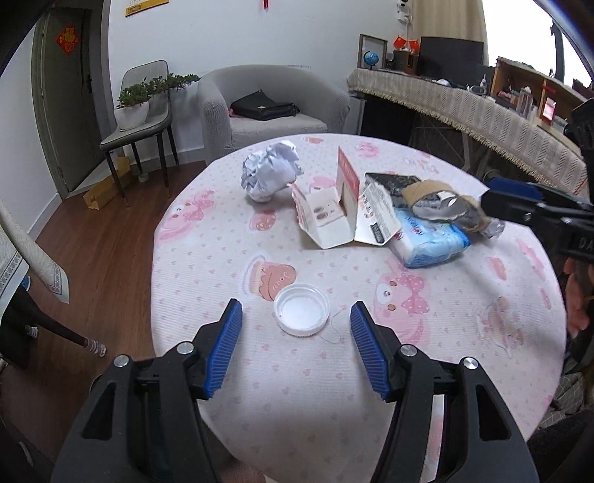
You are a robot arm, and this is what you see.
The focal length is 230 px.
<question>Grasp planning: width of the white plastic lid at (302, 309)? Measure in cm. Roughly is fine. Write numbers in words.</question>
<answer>Three centimetres.</answer>
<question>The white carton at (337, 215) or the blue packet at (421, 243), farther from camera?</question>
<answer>The white carton.</answer>
